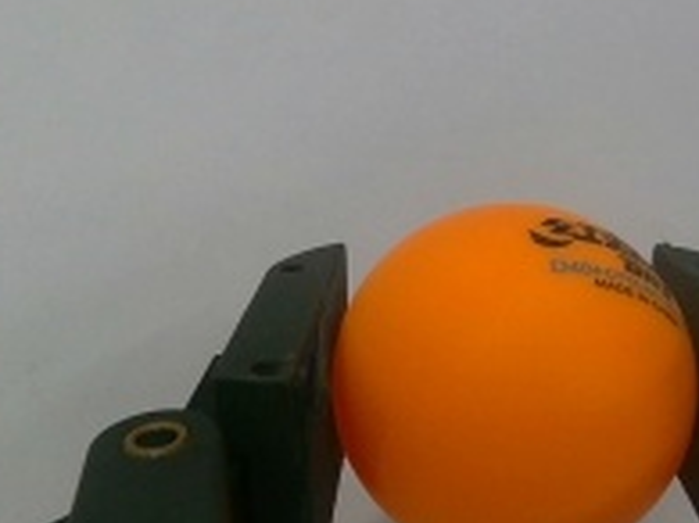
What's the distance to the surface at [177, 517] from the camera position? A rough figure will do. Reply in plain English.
Depth: 0.06 m.
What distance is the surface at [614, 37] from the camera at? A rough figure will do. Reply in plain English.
It's roughly 0.21 m from the lens.
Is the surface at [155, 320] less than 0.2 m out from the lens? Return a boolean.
True
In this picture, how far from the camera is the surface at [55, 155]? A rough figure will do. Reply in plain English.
Estimated at 0.19 m.
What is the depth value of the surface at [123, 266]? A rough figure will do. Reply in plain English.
It's about 0.17 m away.
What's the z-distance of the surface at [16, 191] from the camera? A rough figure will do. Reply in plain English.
Approximately 0.18 m.
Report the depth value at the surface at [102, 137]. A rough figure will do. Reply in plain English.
About 0.19 m from the camera.
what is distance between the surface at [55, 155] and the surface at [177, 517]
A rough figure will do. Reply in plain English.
The distance is about 0.14 m.
